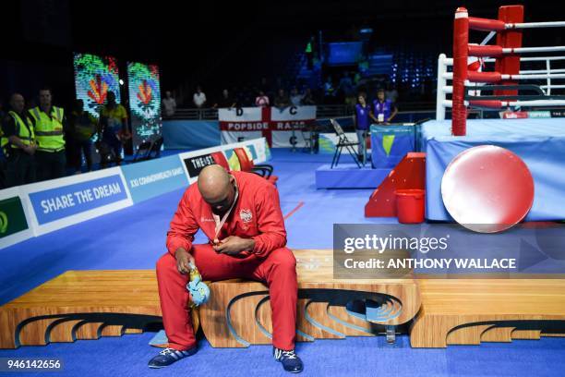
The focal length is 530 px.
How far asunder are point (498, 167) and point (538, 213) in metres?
0.49

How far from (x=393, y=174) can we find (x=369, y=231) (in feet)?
6.16

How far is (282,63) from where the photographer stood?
73.8 ft

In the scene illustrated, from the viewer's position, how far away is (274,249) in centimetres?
281

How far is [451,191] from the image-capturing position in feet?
12.8

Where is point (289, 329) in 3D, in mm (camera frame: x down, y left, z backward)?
(718, -35, -2686)

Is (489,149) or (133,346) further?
(489,149)

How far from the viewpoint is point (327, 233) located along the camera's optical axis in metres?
5.48

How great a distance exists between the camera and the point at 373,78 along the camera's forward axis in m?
19.2

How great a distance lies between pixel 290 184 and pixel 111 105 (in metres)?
4.25

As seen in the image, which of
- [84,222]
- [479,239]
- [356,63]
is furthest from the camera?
[356,63]

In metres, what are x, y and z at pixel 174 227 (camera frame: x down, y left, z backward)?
(0.22, 0.59, -2.90)

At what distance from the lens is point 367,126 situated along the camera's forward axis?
10336 mm

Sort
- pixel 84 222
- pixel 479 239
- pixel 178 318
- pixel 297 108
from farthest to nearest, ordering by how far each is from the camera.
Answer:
pixel 297 108
pixel 84 222
pixel 479 239
pixel 178 318

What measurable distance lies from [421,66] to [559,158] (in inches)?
702

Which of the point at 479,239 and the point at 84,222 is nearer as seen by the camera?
the point at 479,239

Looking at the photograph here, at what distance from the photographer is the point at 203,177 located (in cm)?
263

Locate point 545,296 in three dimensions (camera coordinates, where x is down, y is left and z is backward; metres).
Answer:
(0.61, -1.49, -2.99)

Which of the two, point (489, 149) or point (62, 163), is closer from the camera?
point (489, 149)

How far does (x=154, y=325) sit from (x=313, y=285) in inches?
42.6

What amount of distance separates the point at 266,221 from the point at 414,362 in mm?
1046

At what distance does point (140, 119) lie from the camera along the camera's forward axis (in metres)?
15.8

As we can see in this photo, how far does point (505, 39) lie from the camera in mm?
4879
